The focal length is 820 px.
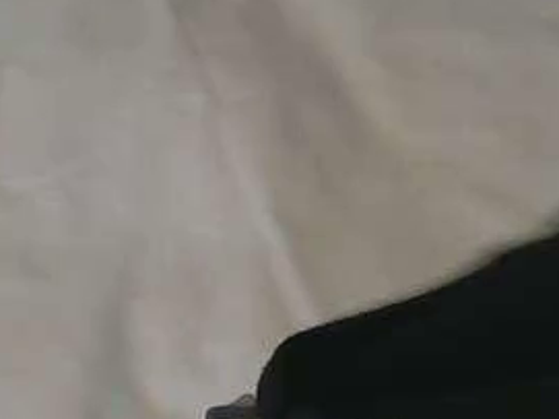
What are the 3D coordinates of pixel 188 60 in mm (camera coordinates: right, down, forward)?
(-64, -104, 571)

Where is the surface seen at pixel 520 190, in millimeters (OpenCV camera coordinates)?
(119, -9, 415)

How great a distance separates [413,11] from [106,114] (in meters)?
0.228

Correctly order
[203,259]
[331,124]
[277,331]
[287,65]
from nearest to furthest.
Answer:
[277,331] < [203,259] < [331,124] < [287,65]

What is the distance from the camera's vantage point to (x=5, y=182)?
20.01 inches

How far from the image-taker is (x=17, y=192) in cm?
49.7

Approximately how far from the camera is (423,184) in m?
0.432

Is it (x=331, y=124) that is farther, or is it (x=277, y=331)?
(x=331, y=124)

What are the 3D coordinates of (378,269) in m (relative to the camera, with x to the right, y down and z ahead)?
(0.045, 0.028, 0.382)

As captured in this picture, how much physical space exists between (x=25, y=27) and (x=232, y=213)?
0.360 m

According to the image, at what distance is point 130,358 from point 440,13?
1.119 ft

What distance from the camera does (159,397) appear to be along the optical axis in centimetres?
34.6

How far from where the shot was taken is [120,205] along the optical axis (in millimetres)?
464

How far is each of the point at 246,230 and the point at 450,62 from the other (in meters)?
0.192

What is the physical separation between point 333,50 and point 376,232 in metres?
0.203

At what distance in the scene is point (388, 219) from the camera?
0.412 m

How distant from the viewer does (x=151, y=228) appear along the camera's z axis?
17.34 inches

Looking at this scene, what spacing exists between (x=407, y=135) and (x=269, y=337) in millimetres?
170

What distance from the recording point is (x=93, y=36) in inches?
25.32

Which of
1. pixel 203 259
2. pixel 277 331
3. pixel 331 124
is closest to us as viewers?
pixel 277 331

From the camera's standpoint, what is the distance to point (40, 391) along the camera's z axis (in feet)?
1.177

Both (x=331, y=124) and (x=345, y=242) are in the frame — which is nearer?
(x=345, y=242)
